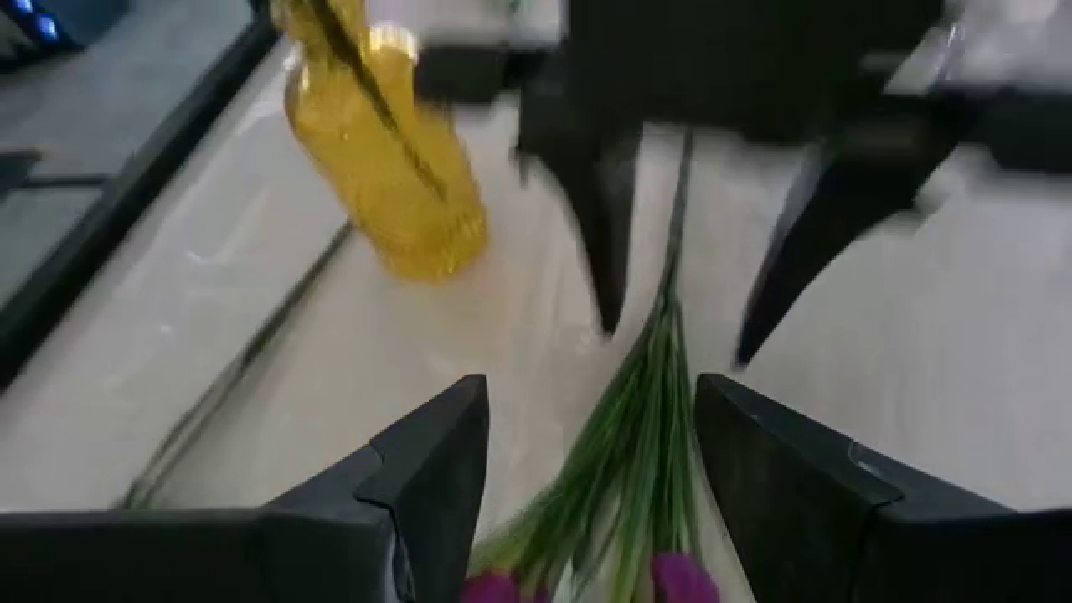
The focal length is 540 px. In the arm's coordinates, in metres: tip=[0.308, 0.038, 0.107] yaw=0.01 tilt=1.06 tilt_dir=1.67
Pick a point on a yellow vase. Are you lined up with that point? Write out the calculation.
Yellow vase: pixel (381, 144)
Where the gripper would land if lowered vertically: (621, 551)
Gap right in the image ≈ -0.075 m
Gap up in the image ≈ 0.126 m
Image right, in the arm's axes = (cos(yaw), sin(yaw)) = (cos(0.01), sin(0.01)) = (1.000, 0.010)
Image up, in the arm's axes = (-sin(yaw), cos(yaw)) = (-0.010, 1.000)
Move = gap right × image right + gap up × image up = -0.075 × (1.000, 0.010) + 0.126 × (-0.010, 1.000) = (-0.076, 0.125) m
Target = tip + move = (0.308, 0.038) + (-0.076, 0.125) = (0.232, 0.163) m
Length of the move = √((-0.076)² + 0.125²) = 0.146 m
Lined up (within 0.02 m)? 0.146 ≥ 0.02, so no
